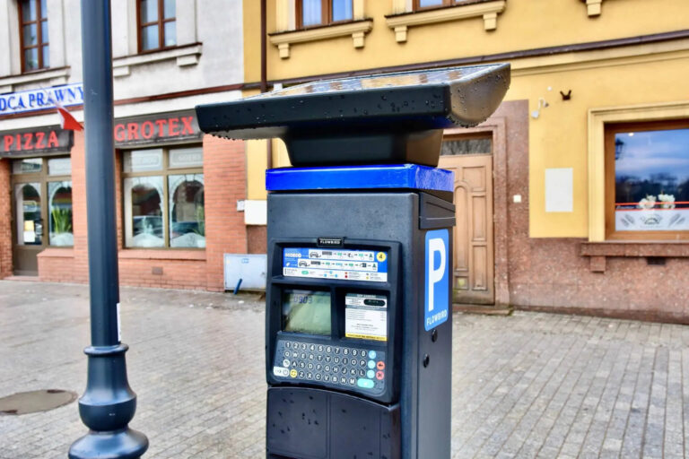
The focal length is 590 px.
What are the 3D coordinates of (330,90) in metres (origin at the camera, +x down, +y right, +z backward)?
(-0.57, -0.06, -2.43)

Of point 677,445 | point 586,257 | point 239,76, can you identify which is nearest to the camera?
point 677,445

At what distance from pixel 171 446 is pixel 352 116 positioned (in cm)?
298

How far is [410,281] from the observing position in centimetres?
235

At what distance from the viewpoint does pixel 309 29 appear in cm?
975

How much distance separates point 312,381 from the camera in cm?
249

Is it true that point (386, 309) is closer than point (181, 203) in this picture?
Yes

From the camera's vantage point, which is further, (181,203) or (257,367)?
(181,203)

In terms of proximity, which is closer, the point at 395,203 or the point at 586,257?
the point at 395,203

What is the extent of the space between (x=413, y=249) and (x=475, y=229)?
681cm

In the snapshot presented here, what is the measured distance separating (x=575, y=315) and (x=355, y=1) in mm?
5806

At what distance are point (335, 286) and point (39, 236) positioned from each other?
12651 mm

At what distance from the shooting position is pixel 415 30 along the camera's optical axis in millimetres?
9023

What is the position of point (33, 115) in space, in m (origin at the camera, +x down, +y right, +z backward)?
(-2.40, -6.53, -12.41)

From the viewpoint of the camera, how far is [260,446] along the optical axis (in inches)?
163

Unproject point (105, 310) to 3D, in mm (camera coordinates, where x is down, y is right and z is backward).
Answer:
(418, -1230, -3039)

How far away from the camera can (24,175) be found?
517 inches

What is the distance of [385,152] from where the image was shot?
2.41m

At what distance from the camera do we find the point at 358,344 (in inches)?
95.0

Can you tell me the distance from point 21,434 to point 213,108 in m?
3.26

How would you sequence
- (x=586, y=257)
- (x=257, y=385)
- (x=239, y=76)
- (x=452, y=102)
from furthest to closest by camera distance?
(x=239, y=76) → (x=586, y=257) → (x=257, y=385) → (x=452, y=102)

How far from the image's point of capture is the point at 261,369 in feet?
19.6

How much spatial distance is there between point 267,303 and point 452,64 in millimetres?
7014
